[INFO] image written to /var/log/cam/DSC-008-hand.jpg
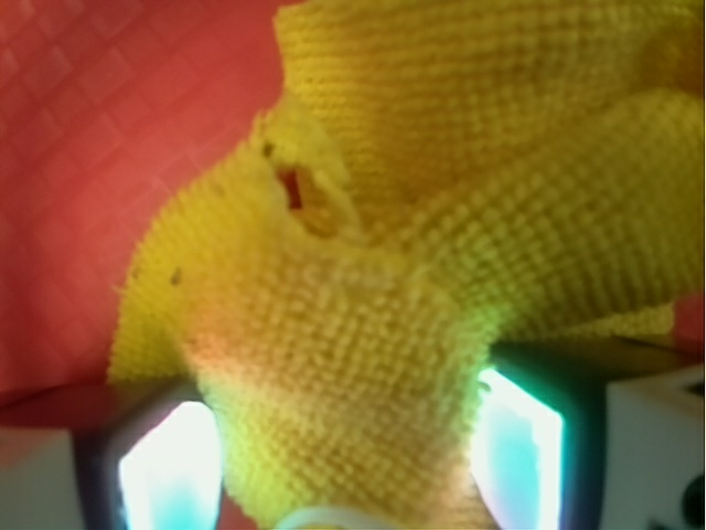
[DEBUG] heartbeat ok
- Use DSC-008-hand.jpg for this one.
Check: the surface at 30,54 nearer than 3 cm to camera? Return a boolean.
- False
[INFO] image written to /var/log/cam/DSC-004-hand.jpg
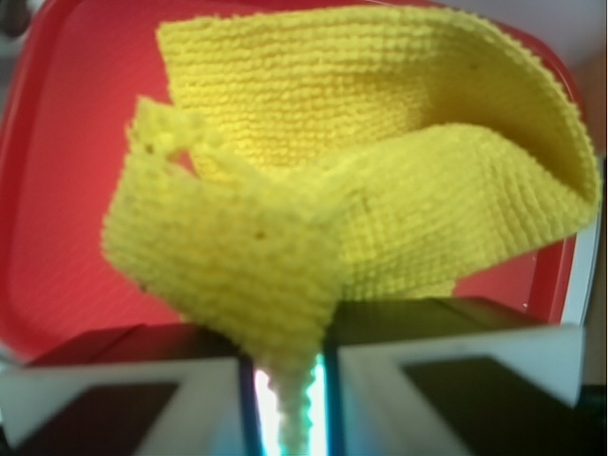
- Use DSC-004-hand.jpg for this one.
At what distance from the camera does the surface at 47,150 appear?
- About 22.8 cm.
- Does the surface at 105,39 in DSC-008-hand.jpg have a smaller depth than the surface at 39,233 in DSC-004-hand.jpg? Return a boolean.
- True
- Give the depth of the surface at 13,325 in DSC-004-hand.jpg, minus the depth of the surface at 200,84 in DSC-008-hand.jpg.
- 15.0 cm.
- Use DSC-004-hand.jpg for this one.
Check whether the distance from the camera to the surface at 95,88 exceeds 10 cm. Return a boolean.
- True
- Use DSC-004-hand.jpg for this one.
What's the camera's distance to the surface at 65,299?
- About 22.4 cm.
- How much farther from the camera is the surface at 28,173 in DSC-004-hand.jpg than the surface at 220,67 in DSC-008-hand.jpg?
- 15.8 cm.
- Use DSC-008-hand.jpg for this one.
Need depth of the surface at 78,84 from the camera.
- About 6.8 cm.
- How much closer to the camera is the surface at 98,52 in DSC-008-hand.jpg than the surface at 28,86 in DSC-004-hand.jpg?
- 15.9 cm.
